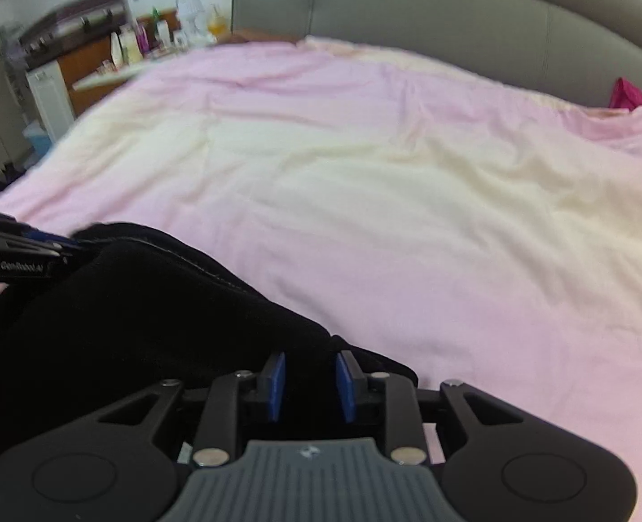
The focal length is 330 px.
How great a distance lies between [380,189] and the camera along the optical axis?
0.298 meters

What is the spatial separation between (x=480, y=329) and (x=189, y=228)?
0.251 meters

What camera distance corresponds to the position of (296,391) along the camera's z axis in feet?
0.424

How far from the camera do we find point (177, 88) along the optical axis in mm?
499

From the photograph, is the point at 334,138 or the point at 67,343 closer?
the point at 67,343

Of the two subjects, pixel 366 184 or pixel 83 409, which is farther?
pixel 366 184

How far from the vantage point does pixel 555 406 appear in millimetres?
168

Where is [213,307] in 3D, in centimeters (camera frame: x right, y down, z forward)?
(-4.7, 2.0, 14.3)

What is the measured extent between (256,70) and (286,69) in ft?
0.174

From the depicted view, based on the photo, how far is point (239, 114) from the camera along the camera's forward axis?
43.0 cm

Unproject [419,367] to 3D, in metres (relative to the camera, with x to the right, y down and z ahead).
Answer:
(0.061, 0.065, 0.195)

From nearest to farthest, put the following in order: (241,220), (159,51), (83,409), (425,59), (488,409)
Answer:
(488,409) < (83,409) < (241,220) < (425,59) < (159,51)

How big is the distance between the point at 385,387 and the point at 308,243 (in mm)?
183

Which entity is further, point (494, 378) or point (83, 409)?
point (494, 378)

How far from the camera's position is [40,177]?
13.76 inches

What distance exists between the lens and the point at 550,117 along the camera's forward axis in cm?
45.1

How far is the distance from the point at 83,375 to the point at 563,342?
30.0 cm

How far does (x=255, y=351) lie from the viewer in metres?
0.136

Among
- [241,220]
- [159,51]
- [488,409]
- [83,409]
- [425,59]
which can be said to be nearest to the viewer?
[488,409]

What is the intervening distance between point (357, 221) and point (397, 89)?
29.2cm

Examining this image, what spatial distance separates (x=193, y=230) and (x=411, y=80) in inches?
15.73

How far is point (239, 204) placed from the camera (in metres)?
0.299

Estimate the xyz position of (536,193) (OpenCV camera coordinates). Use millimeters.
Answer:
(209, -69, 275)
